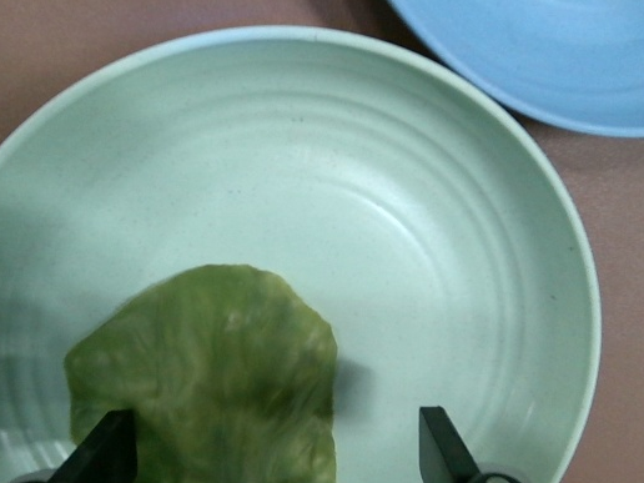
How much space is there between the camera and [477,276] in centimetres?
15.9

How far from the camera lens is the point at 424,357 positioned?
0.163 metres

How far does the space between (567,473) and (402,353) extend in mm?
92

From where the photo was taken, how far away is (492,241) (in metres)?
0.156

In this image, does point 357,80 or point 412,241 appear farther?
point 412,241

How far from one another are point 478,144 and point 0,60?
0.142 meters

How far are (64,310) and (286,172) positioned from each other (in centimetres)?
8.0

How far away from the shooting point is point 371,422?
6.52 inches

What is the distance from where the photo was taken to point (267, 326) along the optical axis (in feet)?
0.485

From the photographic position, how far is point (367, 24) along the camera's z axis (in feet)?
0.495

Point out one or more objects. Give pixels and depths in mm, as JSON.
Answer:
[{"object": "lettuce", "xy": [221, 401], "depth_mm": 142}, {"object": "mint plate", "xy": [407, 187], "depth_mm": 154}]

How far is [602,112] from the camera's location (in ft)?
0.484

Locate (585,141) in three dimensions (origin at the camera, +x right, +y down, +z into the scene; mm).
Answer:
(90, -34, 166)

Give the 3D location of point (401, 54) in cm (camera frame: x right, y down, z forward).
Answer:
(2.0, -4.8, 12.3)

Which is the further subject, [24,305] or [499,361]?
[499,361]

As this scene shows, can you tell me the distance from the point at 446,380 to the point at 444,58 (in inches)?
4.05

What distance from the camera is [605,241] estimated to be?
17.4cm
